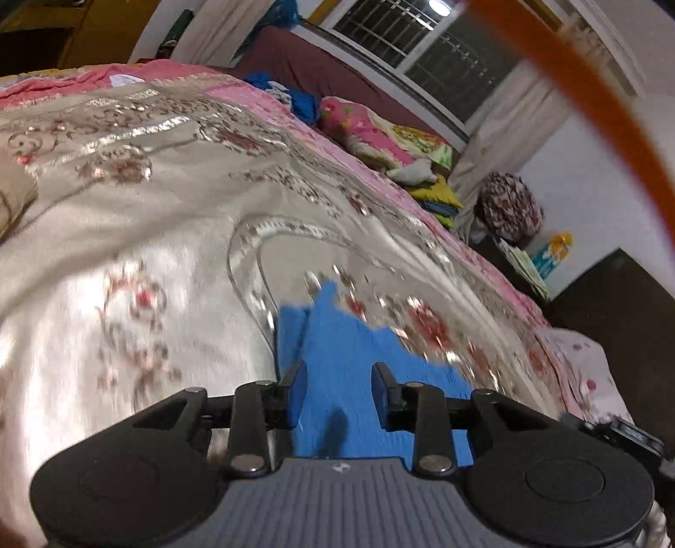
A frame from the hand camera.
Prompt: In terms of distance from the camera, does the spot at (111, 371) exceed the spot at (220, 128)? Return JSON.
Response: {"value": false}

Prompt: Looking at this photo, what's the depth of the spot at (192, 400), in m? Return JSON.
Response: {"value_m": 0.083}

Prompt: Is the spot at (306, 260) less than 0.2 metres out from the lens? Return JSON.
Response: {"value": false}

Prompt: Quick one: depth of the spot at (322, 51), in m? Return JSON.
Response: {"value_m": 1.717}

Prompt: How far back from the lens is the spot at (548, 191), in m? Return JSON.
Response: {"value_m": 1.883}

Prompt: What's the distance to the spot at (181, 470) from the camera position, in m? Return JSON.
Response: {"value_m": 0.050}

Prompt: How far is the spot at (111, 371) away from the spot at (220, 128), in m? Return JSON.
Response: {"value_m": 0.510}

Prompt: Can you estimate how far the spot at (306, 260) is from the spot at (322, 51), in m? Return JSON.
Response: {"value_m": 1.988}

